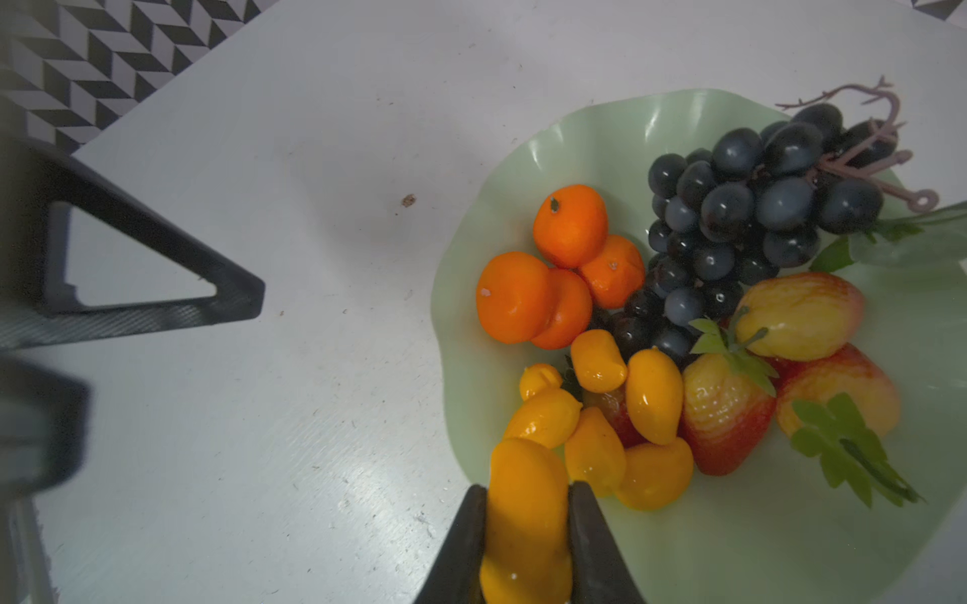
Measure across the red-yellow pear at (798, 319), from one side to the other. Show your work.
True span ≈ 3.1 cm
Edge pixels: (798, 274), (798, 361)
Span in pixels = 361 - 274 = 87 px
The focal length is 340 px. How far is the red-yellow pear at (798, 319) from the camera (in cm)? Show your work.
Distance from the camera = focal length * true span / span in pixels = 340 * 3.1 / 87 = 12.1 cm
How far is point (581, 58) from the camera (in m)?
0.272
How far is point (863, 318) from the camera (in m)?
0.123
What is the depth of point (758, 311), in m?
0.129
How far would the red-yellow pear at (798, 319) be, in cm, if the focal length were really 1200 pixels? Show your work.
Distance from the camera = focal length * true span / span in pixels = 1200 * 3.1 / 87 = 42.8 cm
